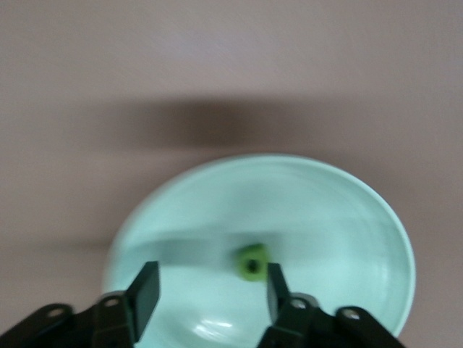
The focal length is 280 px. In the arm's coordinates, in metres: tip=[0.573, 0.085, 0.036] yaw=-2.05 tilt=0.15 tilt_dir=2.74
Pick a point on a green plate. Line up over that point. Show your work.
Green plate: at (333, 217)
Where the gripper would land: (216, 247)
Gap right in the picture ≈ 0.080 m
Gap up in the picture ≈ 0.021 m
Picture right, in the arm's axes = (cos(yaw), sin(yaw)) = (cos(-2.05), sin(-2.05)) = (-0.461, -0.887)
Picture up, in the arm's axes = (-sin(yaw), cos(yaw)) = (0.887, -0.461)
Move = gap right × picture right + gap up × picture up = 0.080 × (-0.461, -0.887) + 0.021 × (0.887, -0.461) = (-0.018, -0.081) m
Goal = tip + move = (0.573, 0.085) + (-0.018, -0.081) = (0.555, 0.004) m
Distance to move = √((-0.018)² + (-0.081)²) = 0.083 m
Lined up before the move (within 0.02 m)? 0.083 ≥ 0.02, so no
